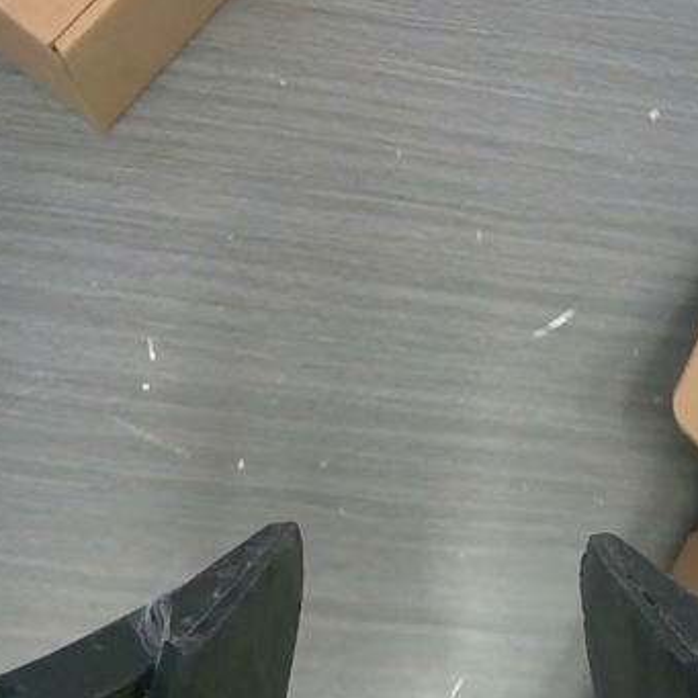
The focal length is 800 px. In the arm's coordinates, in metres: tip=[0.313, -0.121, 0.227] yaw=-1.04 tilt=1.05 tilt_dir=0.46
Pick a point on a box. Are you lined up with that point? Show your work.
Box: pixel (91, 23)
Spot straight below the gripper: (382, 560)
Offset right in the picture ≈ -0.123 m
Offset up in the picture ≈ 0.209 m
Picture right, in the arm's axes = (cos(yaw), sin(yaw)) = (cos(-1.04), sin(-1.04)) = (0.506, -0.862)
Picture up, in the arm's axes = (-sin(yaw), cos(yaw)) = (0.862, 0.506)
Move = offset right × picture right + offset up × picture up = -0.123 × (0.506, -0.862) + 0.209 × (0.862, 0.506) = (0.118, 0.212) m
New position = tip + move = (0.313, -0.121) + (0.118, 0.212) = (0.431, 0.091) m
Length of the move = √(0.118² + 0.212²) = 0.243 m
Lined up (within 0.02 m)? 0.243 ≥ 0.02, so no
